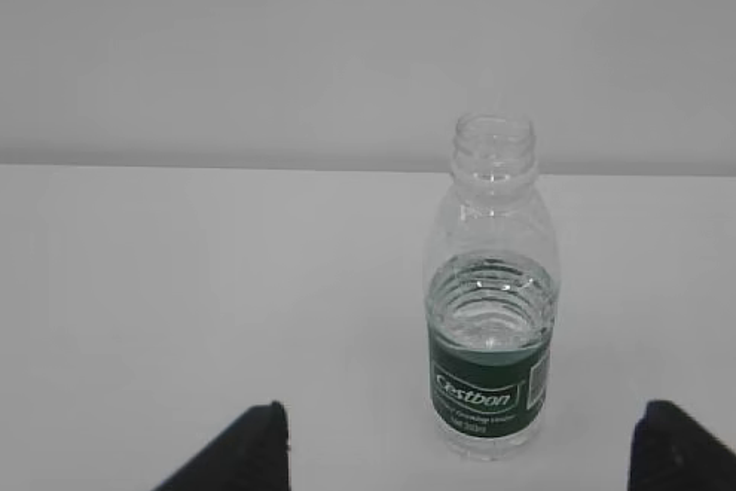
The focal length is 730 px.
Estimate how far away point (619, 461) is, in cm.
36.8
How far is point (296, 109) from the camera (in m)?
0.534
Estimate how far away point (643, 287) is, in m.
0.461
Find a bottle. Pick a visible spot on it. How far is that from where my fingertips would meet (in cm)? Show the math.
Where the fingertips would meet: pixel (455, 429), depth ≈ 12.1 cm
Bottle: pixel (492, 265), depth ≈ 29.8 cm
Forward = object depth - fingertip depth = 29.8 - 12.1 = 17.7 cm
Right of the fingertips ≈ 1.4 cm
Down from the fingertips ≈ -3.0 cm
Total distance = sqrt(forward^2 + right^2 + down^2) = sqrt(17.7^2 + 1.4^2 + (-3.0)^2) = 18.0 cm
